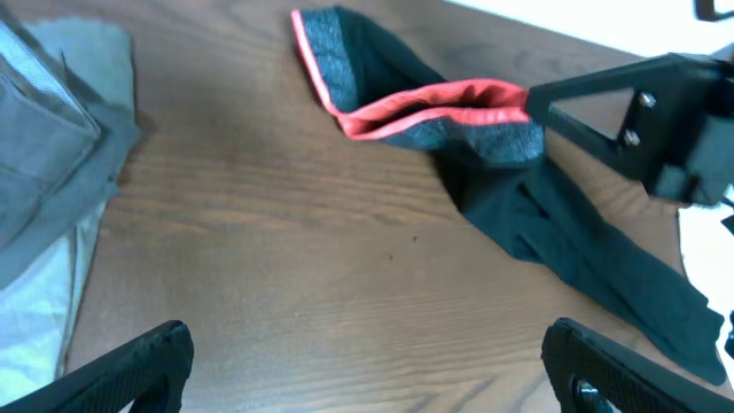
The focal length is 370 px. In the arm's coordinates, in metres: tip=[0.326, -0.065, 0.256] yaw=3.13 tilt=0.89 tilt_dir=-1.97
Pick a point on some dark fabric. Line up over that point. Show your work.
Dark fabric: pixel (516, 195)
Going straight down, the gripper lands at: (238, 340)
Offset right in the image ≈ 0.329 m
Offset up in the image ≈ 0.187 m
Image right, in the arm's axes = (cos(yaw), sin(yaw)) = (cos(3.13), sin(3.13)) = (-1.000, 0.012)
Image up, in the arm's axes = (-sin(yaw), cos(yaw)) = (-0.012, -1.000)
Move = offset right × image right + offset up × image up = 0.329 × (-1.000, 0.012) + 0.187 × (-0.012, -1.000) = (-0.331, -0.183) m
Target = tip + move = (0.326, -0.065) + (-0.331, -0.183) = (-0.005, -0.248) m
Length of the move = √((-0.331)² + (-0.183)²) = 0.378 m
Lined up to begin with (within 0.02 m)? 0.378 ≥ 0.02, so no
